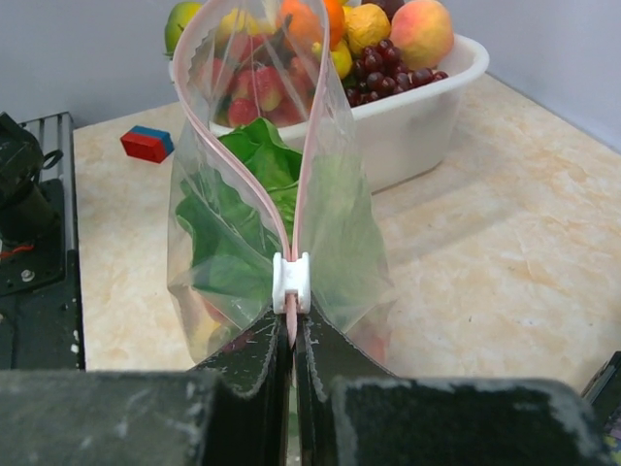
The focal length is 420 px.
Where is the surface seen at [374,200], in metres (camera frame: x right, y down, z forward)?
(0.080, -0.041, 0.535)

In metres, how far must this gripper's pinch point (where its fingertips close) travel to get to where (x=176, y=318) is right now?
0.319

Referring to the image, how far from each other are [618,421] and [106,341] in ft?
1.431

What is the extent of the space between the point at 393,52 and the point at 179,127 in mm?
369

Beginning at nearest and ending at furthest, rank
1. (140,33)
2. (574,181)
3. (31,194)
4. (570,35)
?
(31,194)
(574,181)
(570,35)
(140,33)

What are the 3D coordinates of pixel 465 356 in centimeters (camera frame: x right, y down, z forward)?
(14.1, 11.3, 38.4)

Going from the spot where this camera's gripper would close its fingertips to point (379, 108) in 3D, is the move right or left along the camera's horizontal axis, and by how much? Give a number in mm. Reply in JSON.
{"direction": "right", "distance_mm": 73}

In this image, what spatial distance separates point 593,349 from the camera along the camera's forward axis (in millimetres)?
381

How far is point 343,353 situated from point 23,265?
52.1 centimetres

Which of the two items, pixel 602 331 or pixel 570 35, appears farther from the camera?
pixel 570 35

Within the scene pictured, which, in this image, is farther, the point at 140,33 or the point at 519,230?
the point at 140,33

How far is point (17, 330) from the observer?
1.397 ft

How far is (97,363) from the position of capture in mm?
401

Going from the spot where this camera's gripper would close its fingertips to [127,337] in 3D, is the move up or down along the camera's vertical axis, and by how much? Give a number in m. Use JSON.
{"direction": "down", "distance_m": 0.084}

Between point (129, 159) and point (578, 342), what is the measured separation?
61.5 cm

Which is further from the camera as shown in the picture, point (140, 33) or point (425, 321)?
point (140, 33)

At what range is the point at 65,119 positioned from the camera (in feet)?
2.377

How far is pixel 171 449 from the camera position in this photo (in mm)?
29

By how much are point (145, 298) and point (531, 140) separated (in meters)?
0.558

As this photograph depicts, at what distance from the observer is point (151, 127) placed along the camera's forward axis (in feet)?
2.269

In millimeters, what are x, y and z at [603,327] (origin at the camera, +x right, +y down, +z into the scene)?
(276, 89, 396)

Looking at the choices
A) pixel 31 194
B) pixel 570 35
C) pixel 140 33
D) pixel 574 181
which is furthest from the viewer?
pixel 140 33

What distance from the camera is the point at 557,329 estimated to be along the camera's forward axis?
0.397 meters

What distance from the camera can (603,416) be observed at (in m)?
0.294

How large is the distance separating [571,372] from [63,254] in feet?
1.800

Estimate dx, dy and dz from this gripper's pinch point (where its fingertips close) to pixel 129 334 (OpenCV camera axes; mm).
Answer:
(-178, 81, 272)

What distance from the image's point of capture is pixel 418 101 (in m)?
0.421
